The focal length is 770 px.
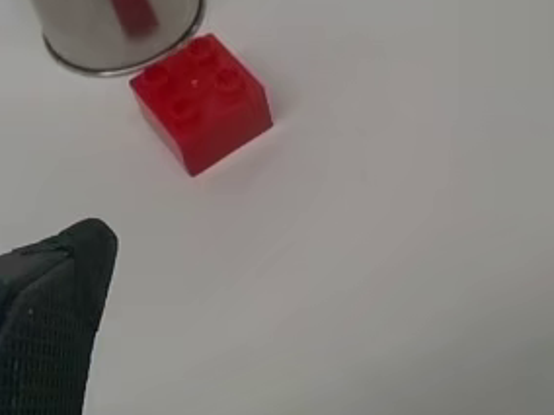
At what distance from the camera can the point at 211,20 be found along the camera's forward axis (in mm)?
267

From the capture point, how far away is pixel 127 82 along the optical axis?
259 mm

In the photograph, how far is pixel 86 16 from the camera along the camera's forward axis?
0.250 meters

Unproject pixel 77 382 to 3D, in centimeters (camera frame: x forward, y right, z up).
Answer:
(8.9, -2.3, -2.0)

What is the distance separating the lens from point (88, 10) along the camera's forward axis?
0.249m

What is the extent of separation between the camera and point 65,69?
0.267 metres

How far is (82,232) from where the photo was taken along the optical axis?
9.8 centimetres

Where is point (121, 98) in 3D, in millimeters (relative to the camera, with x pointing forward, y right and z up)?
(256, -51, 36)

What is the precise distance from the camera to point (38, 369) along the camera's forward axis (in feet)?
0.252

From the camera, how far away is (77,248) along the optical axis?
0.091 meters

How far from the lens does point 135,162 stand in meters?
0.242
